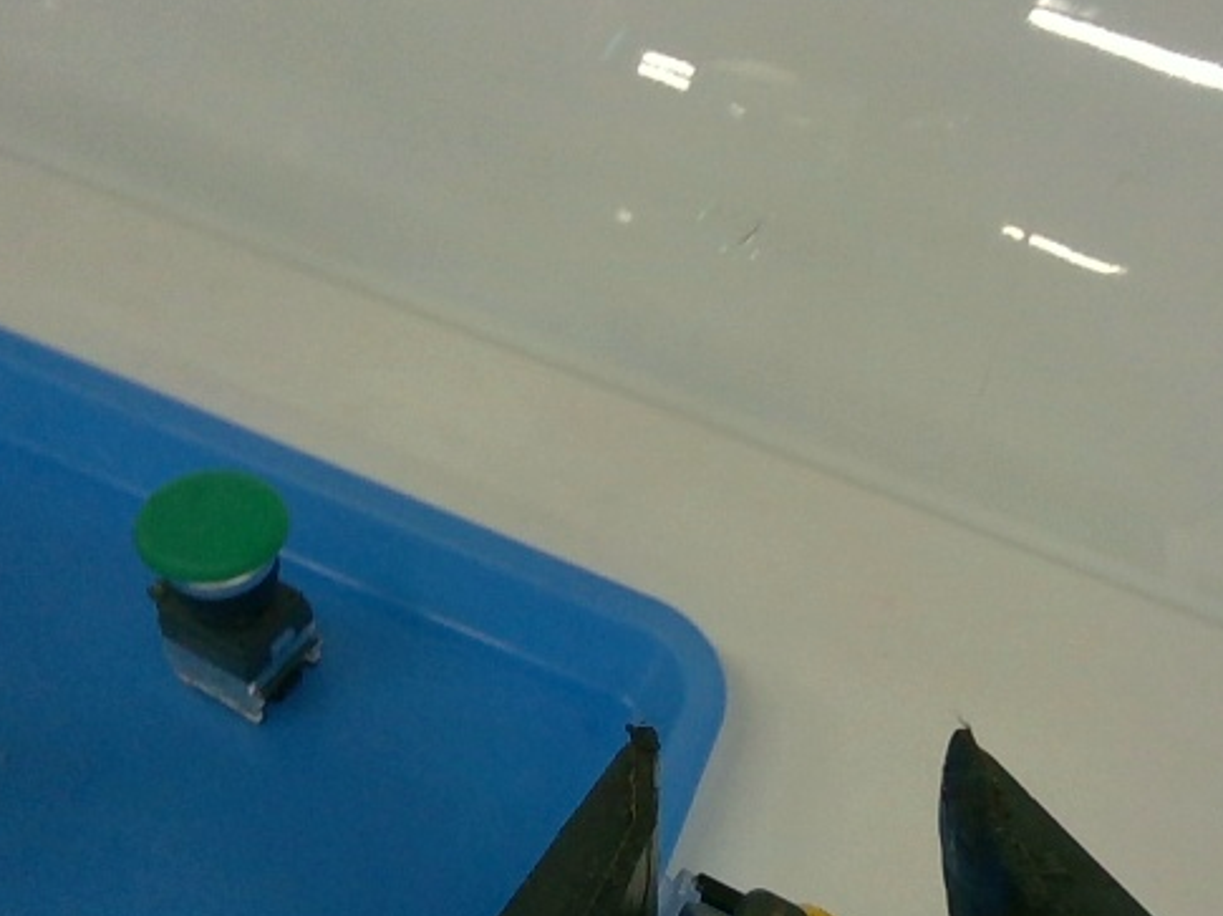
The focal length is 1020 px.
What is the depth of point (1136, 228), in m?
0.403
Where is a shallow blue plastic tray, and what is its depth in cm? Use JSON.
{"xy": [167, 914], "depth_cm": 27.4}
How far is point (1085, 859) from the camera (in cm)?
8.2
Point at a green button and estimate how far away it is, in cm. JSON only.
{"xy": [213, 526], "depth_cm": 26.7}
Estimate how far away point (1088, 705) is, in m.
0.398
